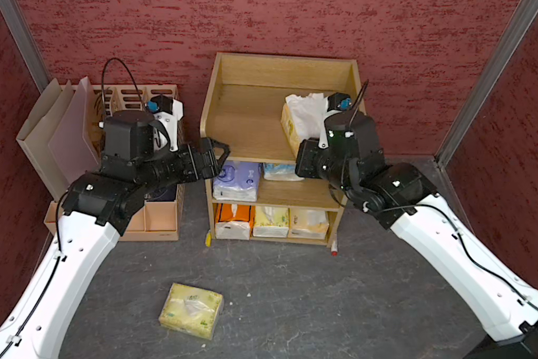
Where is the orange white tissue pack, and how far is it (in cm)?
(236, 222), 96.9 cm
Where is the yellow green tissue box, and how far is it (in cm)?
(183, 306), 85.6 cm
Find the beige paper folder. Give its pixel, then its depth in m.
(50, 113), 0.893 m
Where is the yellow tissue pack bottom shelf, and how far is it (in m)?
(270, 222), 0.980 m
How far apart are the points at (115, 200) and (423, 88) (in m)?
0.94
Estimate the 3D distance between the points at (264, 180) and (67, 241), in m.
0.55
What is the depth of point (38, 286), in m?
0.43
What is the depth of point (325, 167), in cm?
60.9
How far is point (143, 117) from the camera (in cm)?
53.4
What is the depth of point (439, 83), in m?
1.07
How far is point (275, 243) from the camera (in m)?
1.03
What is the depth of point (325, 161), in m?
0.62
